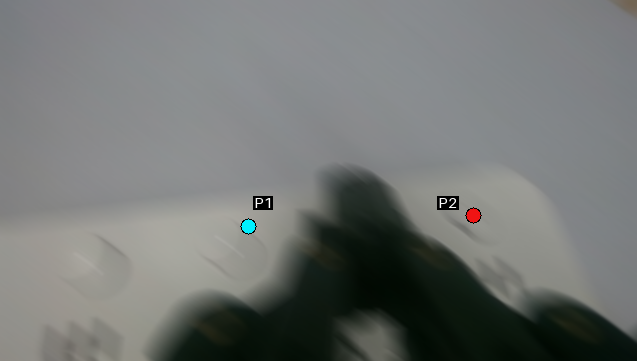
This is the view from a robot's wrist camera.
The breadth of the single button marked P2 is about 1.4 cm.
